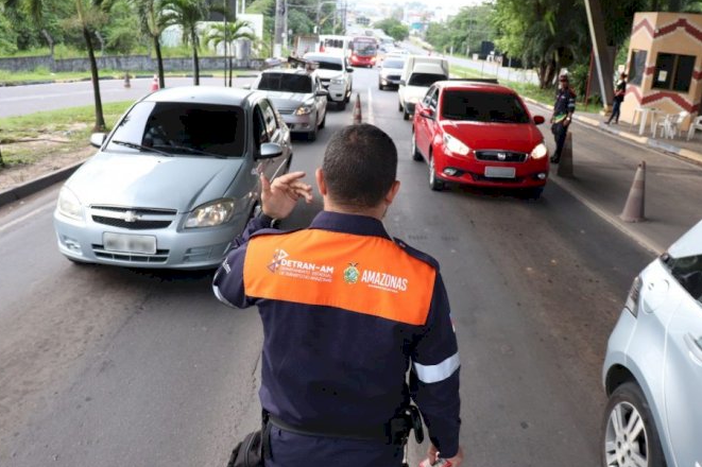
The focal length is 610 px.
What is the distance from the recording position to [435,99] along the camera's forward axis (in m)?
11.4

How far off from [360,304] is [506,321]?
4008mm

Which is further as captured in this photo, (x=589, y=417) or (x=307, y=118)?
(x=307, y=118)

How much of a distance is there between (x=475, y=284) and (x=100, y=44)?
4942 centimetres

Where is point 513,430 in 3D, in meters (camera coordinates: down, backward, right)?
(1.26, -3.86, 1.03)

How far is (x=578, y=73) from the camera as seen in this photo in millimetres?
32167

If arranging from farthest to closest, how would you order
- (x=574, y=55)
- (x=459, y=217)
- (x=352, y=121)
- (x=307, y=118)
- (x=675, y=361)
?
1. (x=574, y=55)
2. (x=352, y=121)
3. (x=307, y=118)
4. (x=459, y=217)
5. (x=675, y=361)

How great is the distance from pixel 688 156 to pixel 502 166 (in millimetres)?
9472

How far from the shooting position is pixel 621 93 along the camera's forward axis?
2115 centimetres

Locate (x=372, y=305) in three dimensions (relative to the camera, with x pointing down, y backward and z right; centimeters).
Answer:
(21, -174, 6)

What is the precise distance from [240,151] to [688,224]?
22.4 ft

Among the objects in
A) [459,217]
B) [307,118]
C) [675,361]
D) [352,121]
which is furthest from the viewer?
[352,121]

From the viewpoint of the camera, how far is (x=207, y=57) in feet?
166

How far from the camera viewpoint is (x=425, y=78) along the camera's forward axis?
20.5 metres

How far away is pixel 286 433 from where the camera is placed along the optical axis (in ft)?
6.16

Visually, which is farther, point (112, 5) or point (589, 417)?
point (112, 5)

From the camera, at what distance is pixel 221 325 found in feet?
16.8

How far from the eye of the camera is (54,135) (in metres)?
14.0

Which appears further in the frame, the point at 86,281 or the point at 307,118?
the point at 307,118

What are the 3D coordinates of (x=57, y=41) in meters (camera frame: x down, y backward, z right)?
(-14.85, -47.22, -22.72)

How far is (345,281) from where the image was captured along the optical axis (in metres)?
1.74

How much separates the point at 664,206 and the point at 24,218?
986 cm

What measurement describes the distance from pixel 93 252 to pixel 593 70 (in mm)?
28225
